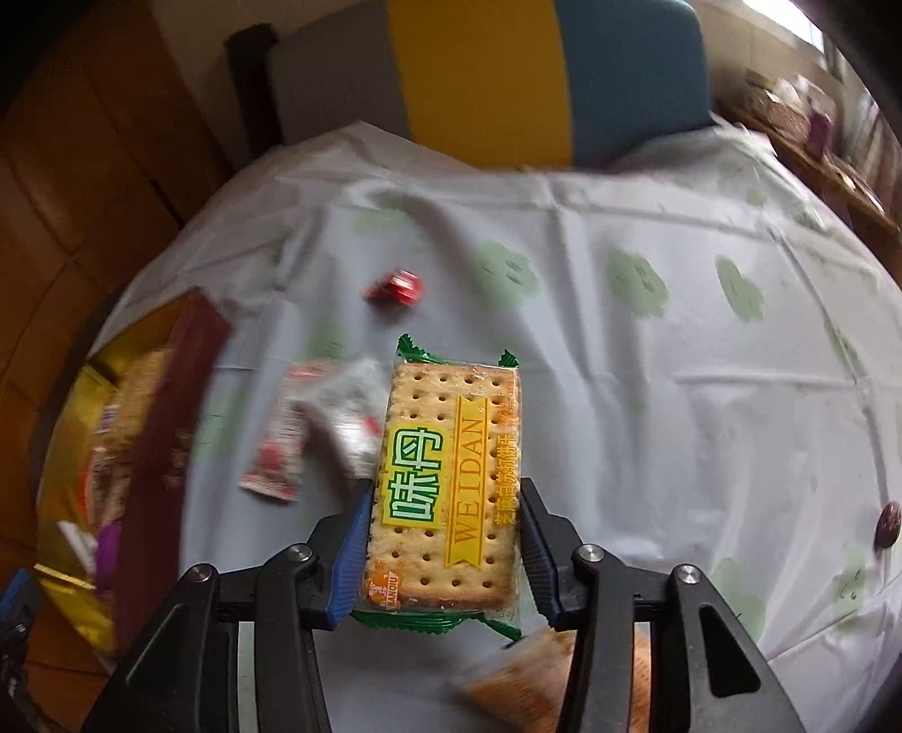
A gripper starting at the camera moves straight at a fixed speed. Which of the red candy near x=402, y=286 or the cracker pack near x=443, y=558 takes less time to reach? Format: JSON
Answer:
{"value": "the cracker pack"}
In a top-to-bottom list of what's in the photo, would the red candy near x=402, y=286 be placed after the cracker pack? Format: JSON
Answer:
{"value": "no"}
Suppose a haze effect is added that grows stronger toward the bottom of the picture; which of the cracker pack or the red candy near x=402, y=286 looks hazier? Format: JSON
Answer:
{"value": "the cracker pack"}
